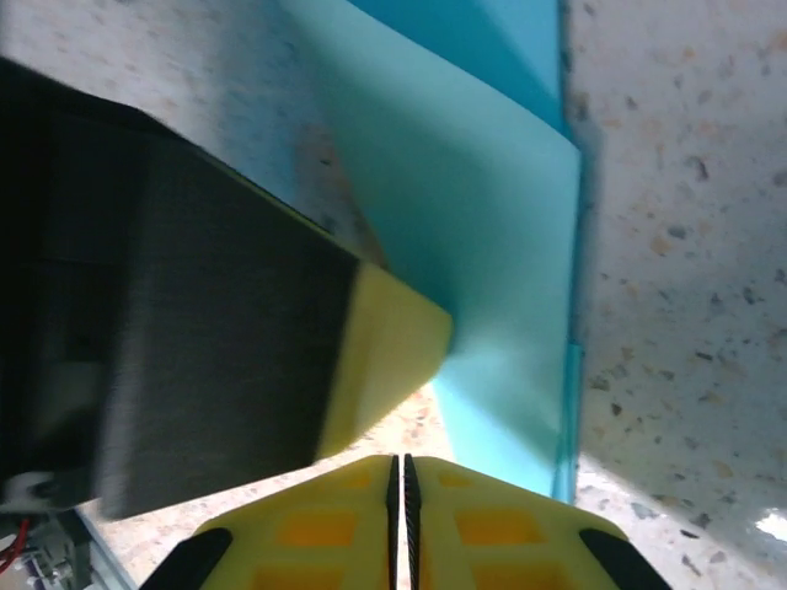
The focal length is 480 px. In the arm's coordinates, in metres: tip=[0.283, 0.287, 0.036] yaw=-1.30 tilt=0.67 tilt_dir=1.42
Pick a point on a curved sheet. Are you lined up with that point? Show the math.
Curved sheet: at (465, 183)
Spot straight below the gripper: (469, 425)
Gap right in the image ≈ -0.001 m
Gap up in the image ≈ 0.056 m
Image right, in the arm's axes = (cos(yaw), sin(yaw)) = (cos(-1.30), sin(-1.30)) = (0.267, -0.964)
Image up, in the arm's axes = (-sin(yaw), cos(yaw)) = (0.964, 0.267)
Move = gap right × image right + gap up × image up = -0.001 × (0.267, -0.964) + 0.056 × (0.964, 0.267) = (0.054, 0.016) m
Goal = tip + move = (0.283, 0.287) + (0.054, 0.016) = (0.337, 0.303) m
Length of the move = √(0.054² + 0.016²) = 0.056 m
Lined up (within 0.02 m)? 0.056 ≥ 0.02, so no
